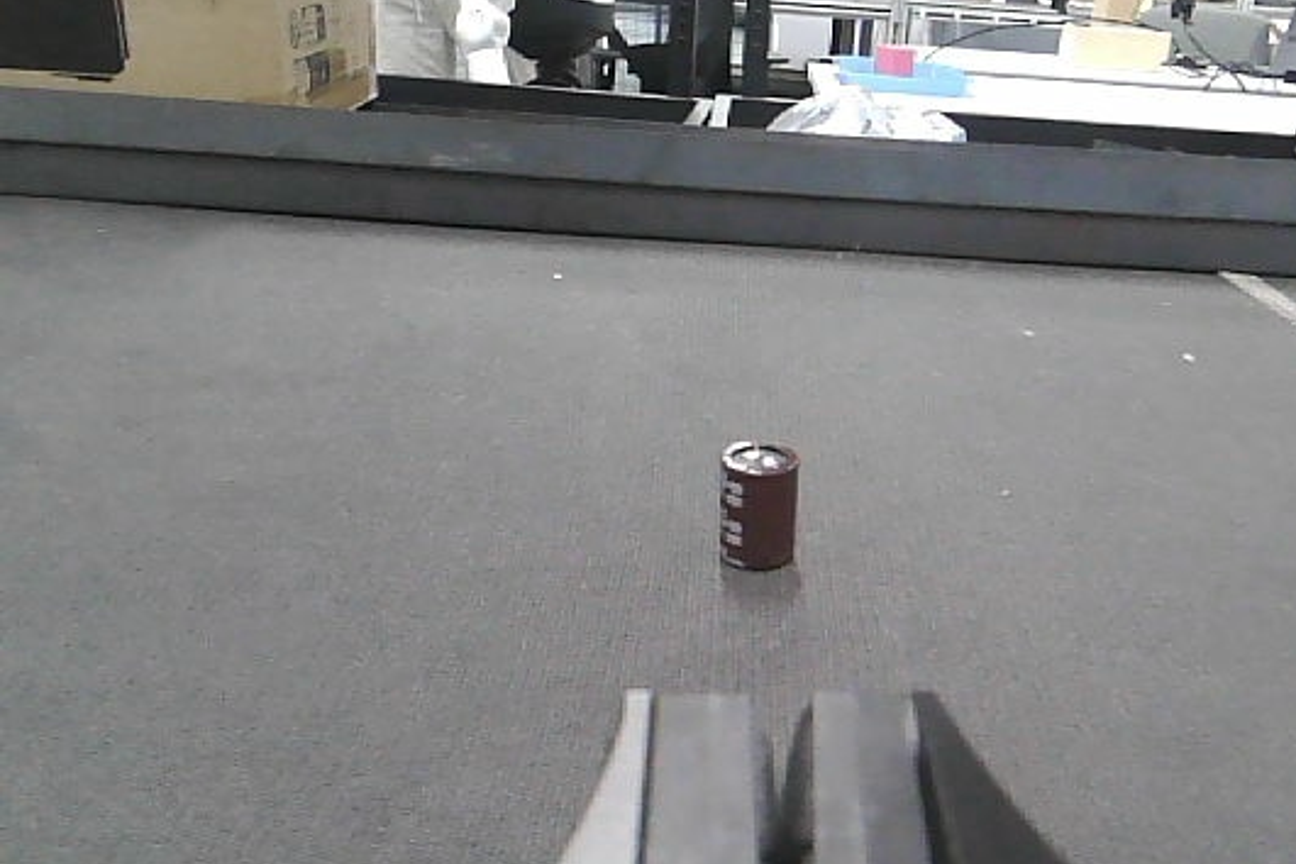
[request] Which has the larger depth value, the cylindrical capacitor or the long black rail?
[reply] The long black rail
[request] how wide would u say the cylindrical capacitor is
[reply] About 2.8 cm
[request] The cylindrical capacitor: how long?
[reply] About 4.7 cm
